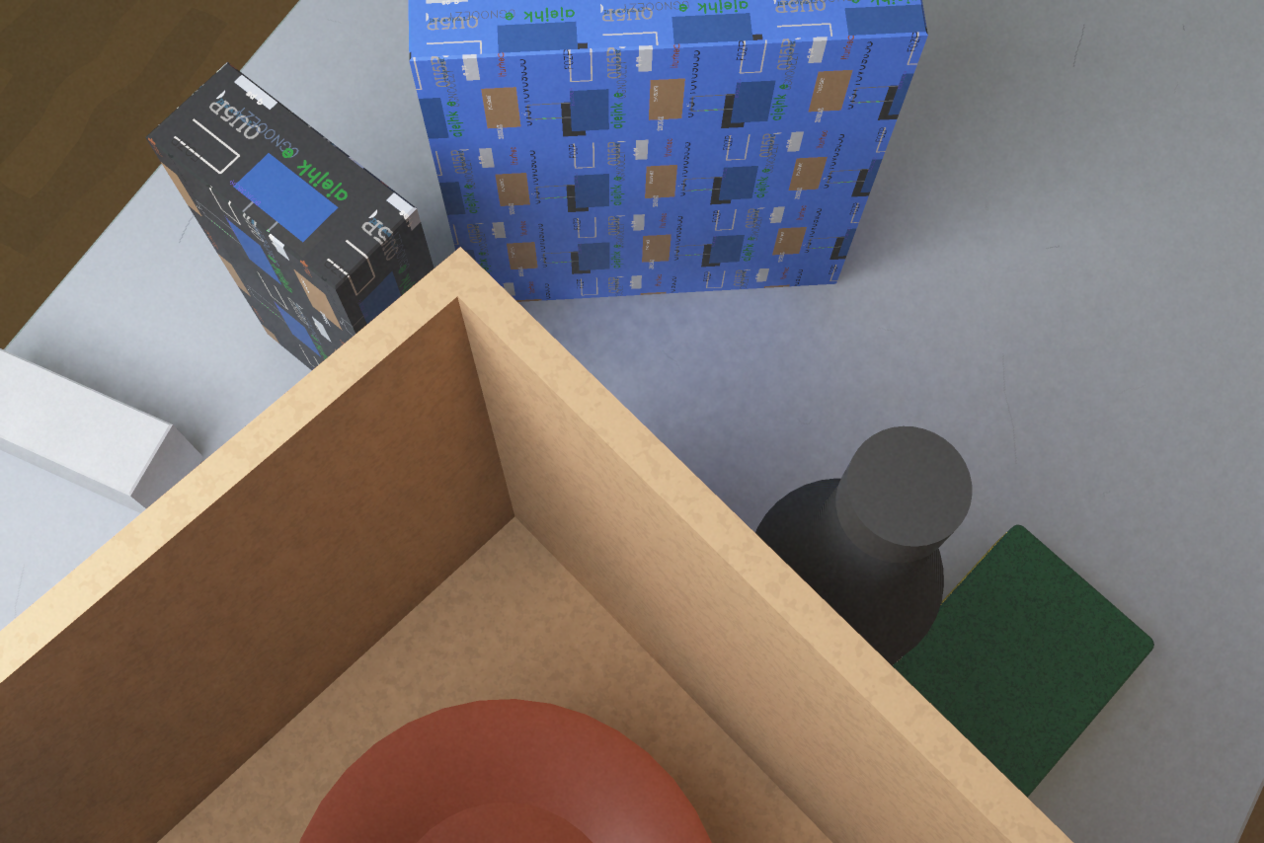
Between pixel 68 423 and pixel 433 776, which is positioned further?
pixel 68 423

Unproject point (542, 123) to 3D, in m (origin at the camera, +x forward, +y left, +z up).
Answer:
(0.453, 0.030, 0.100)

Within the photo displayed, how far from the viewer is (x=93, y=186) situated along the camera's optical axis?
150.5 cm

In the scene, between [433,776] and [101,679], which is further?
[433,776]

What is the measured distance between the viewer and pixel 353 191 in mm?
422

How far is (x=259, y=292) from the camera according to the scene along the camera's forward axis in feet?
1.677

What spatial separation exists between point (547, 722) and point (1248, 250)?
0.384m

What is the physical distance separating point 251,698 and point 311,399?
17.1cm

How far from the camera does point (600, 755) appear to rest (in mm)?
449

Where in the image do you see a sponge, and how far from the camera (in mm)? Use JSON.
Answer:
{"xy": [1024, 656], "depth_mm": 513}

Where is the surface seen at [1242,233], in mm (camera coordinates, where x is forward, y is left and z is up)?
(604, -275, 85)

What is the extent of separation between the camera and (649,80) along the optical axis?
1.419ft

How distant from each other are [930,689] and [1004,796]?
0.202 metres

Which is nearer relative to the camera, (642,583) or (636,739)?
(642,583)

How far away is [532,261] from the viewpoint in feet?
1.804

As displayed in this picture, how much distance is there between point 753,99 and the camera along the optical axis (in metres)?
0.447

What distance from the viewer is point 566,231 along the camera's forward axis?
1.730 ft

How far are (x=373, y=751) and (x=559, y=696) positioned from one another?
0.115 meters
